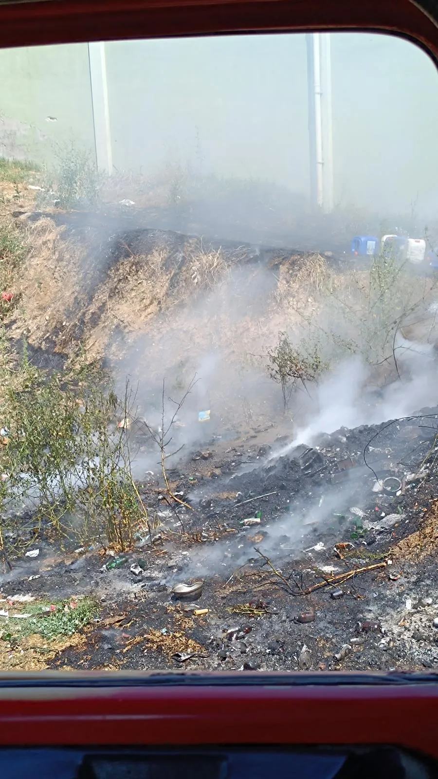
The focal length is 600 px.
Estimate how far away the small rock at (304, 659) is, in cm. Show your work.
Edge pixels: (303, 645), (306, 670)
Real span ≈ 13.2 cm
Span in the image = √((306 − 303)² + (670 − 645)²) = 25 px
Distance from the camera = focal length × real span / span in the image = 600 × 13.2 / 25 = 316.8 cm
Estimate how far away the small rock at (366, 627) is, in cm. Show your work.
Edge pixels: (355, 627), (381, 627)
Real span ≈ 14.3 cm
Span in the image = 381 − 355 = 26 px
Distance from the camera = focal length × real span / span in the image = 600 × 14.3 / 26 = 330.0 cm
